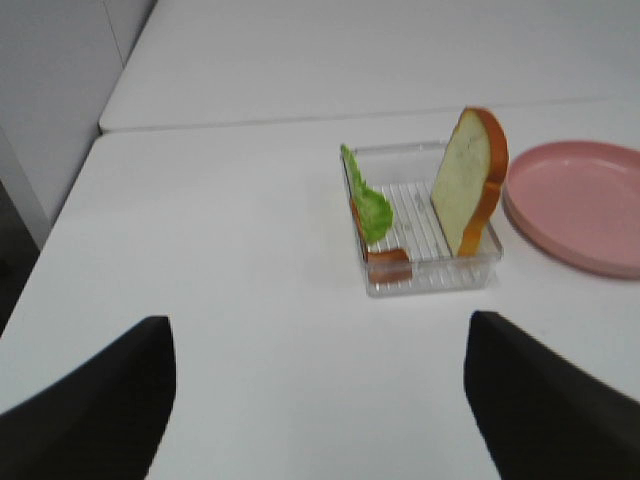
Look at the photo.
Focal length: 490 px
Input: The point at <184, 76> — depth, in m?
Output: 0.857
Input: How much extra depth does the point at <454, 45> have over the point at <337, 418>, in m?
Output: 0.524
Input: I'd like the distance from the camera to the point at <429, 134>. Measure in m.
Output: 0.704
Input: If I'm looking through this camera, how far away is the point at <263, 213>, in m?
Output: 0.588
Input: Is the distance from the camera to the point at <477, 457> greater than the distance to the point at <309, 168>? Write 1 for yes and 0 for no.
Output: 0
Input: The point at <429, 134> and the point at <454, 45>: distance, in m?
Output: 0.315
Input: Roughly how far is the point at <309, 168> from the point at <477, 457> in the actual scene, in m?
Output: 0.392
